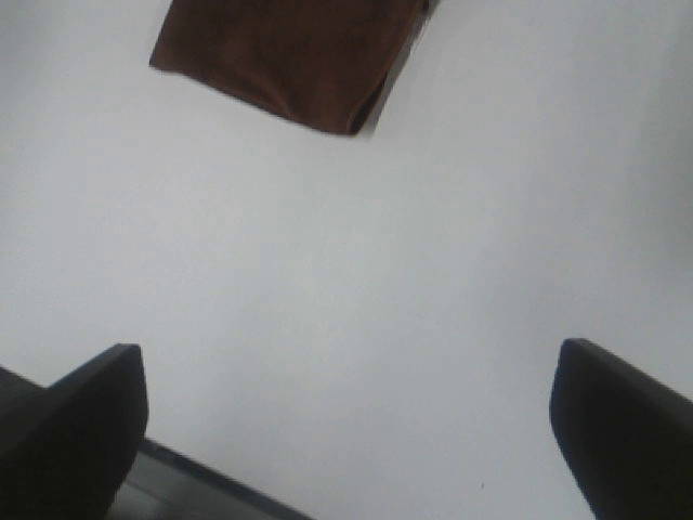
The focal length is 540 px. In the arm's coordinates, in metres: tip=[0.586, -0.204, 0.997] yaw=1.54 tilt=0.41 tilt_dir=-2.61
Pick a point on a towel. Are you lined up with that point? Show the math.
Towel: at (286, 55)
Going straight down, the gripper lands at: (422, 282)
Offset right in the picture ≈ -0.094 m
Offset up in the picture ≈ 0.154 m
Picture right, in the arm's axes = (cos(yaw), sin(yaw)) = (cos(1.54), sin(1.54)) = (0.031, 1.000)
Picture up, in the arm's axes = (-sin(yaw), cos(yaw)) = (-1.000, 0.031)
Move = offset right × picture right + offset up × picture up = -0.094 × (0.031, 1.000) + 0.154 × (-1.000, 0.031) = (-0.157, -0.089) m
New position = tip + move = (0.586, -0.204) + (-0.157, -0.089) = (0.429, -0.293) m
Distance to move = √((-0.157)² + (-0.089)²) = 0.180 m
Lined up (within 0.02 m)? 0.180 ≥ 0.02, so no
